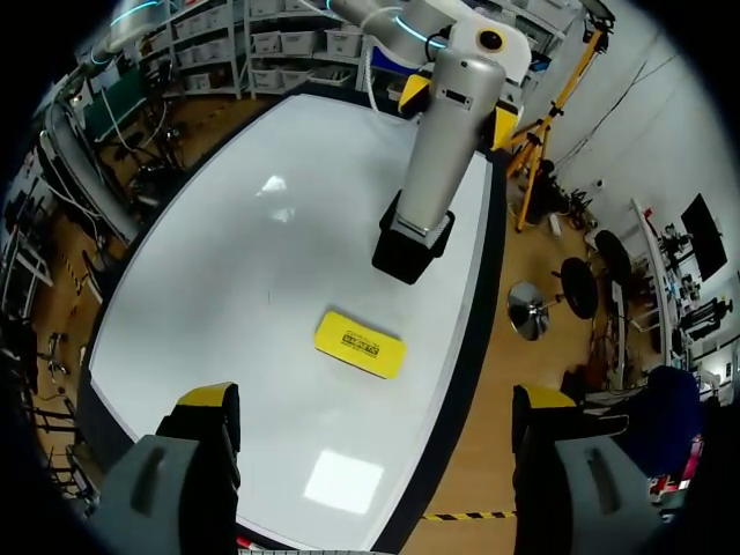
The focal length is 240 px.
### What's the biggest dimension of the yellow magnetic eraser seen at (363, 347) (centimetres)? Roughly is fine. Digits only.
11

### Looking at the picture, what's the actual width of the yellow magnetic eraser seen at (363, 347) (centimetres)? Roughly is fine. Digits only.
5

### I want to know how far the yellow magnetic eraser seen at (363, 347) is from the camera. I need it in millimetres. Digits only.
284

